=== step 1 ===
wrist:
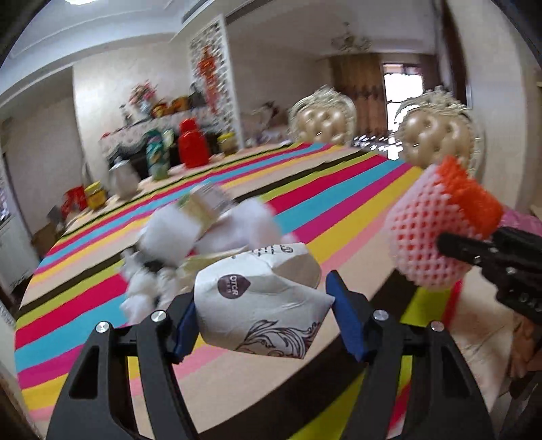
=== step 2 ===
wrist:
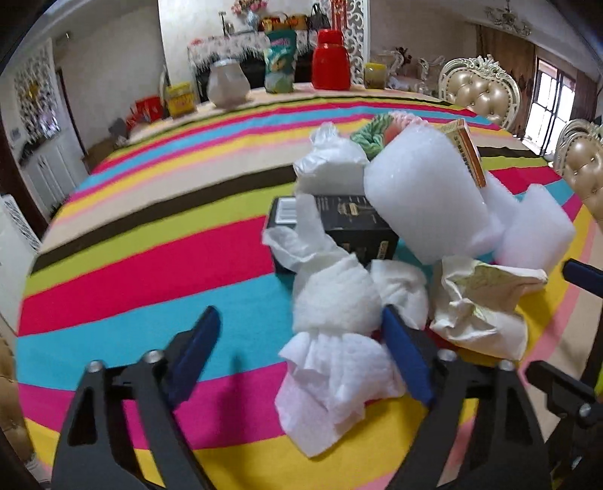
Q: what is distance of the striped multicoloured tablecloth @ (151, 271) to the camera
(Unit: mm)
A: 172 millimetres
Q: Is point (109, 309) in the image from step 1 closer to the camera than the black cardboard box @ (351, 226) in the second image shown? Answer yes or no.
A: no
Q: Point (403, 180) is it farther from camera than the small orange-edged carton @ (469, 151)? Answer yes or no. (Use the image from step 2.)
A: no
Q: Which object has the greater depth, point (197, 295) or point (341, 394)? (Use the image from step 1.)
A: point (341, 394)
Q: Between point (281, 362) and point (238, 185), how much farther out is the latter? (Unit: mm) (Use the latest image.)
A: 130 millimetres
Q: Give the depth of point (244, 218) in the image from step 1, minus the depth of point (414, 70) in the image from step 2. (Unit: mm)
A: -2357 millimetres
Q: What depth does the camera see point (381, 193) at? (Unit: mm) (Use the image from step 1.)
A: 419 millimetres
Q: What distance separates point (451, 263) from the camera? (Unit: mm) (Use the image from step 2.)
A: 111 millimetres
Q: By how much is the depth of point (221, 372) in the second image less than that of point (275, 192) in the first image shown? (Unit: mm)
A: 382 millimetres
